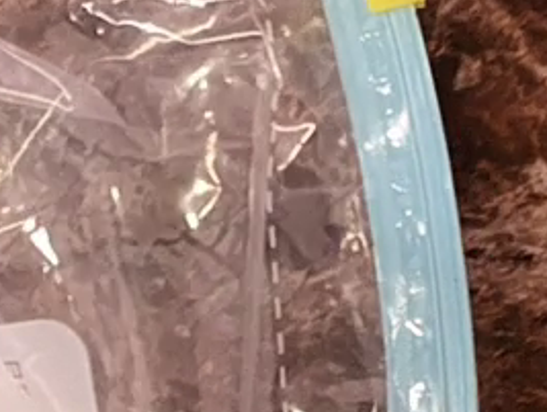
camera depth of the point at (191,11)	5 in
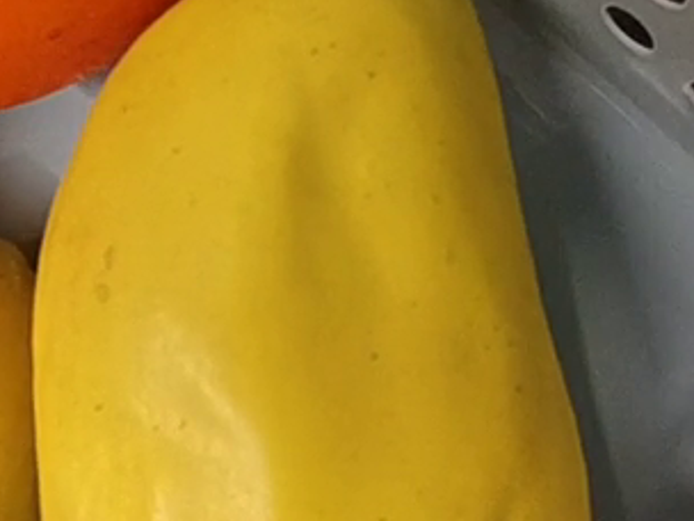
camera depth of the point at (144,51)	3 in
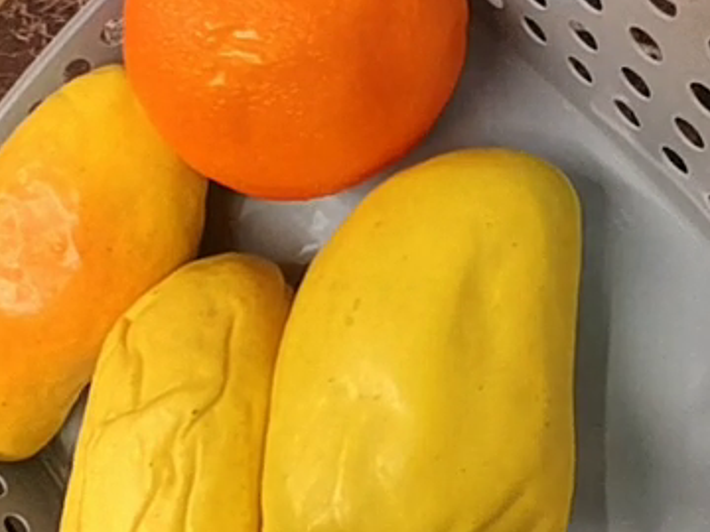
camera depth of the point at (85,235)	6 in
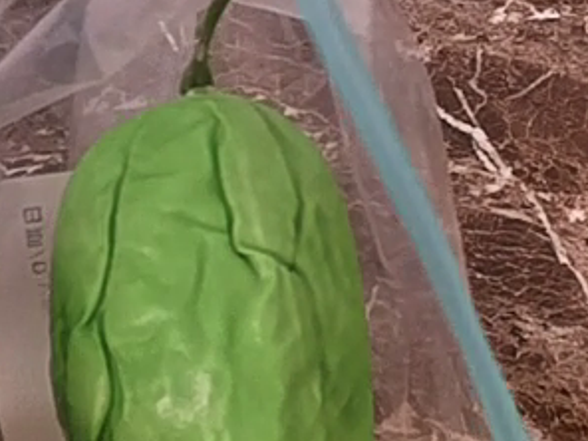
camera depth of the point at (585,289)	11 in
